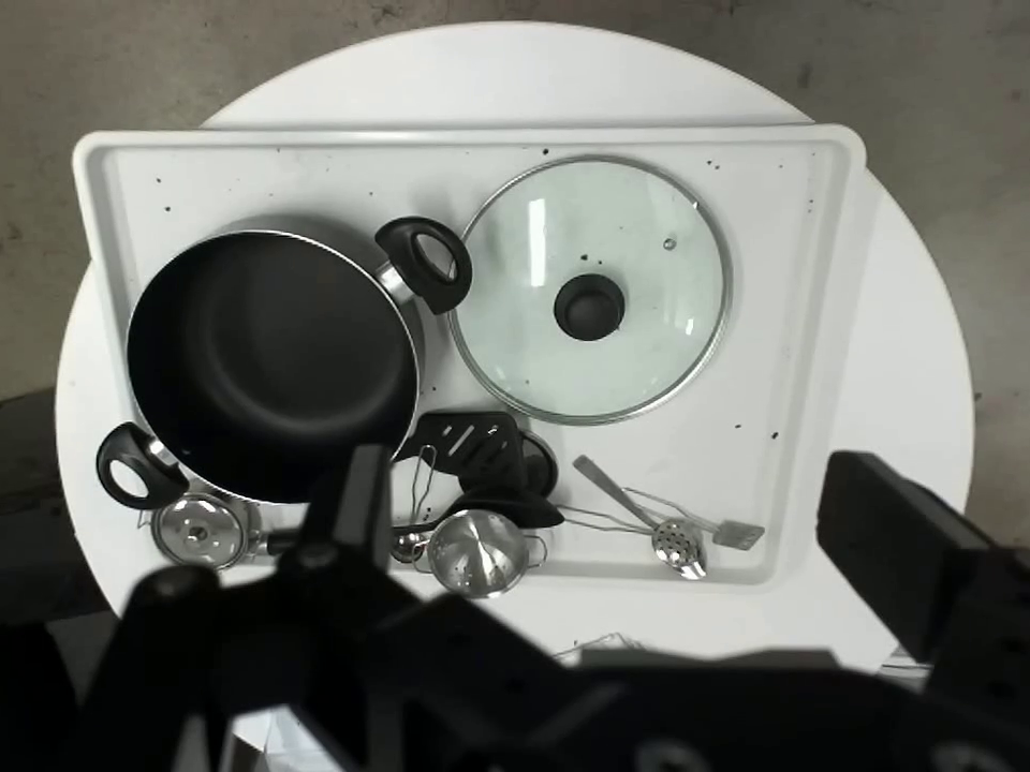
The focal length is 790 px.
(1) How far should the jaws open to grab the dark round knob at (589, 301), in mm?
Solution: 61
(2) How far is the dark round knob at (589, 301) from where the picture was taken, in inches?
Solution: 26.6
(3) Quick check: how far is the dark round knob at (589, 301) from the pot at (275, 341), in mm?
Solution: 302
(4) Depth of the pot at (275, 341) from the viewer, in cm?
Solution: 75.8
